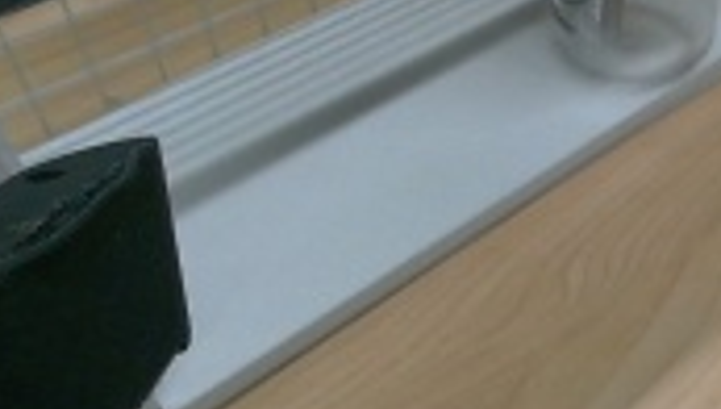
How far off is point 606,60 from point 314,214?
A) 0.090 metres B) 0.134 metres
B)
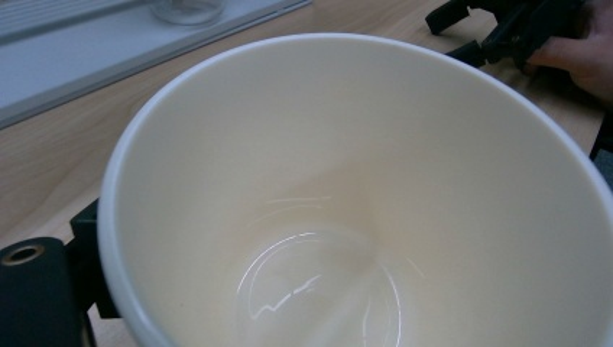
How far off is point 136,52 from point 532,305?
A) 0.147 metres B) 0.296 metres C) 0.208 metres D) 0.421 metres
B)
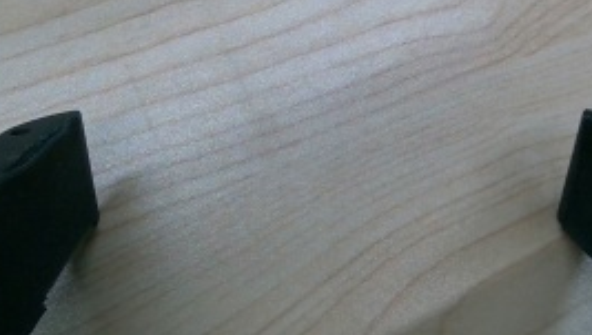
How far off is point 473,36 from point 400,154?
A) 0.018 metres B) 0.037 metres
B)
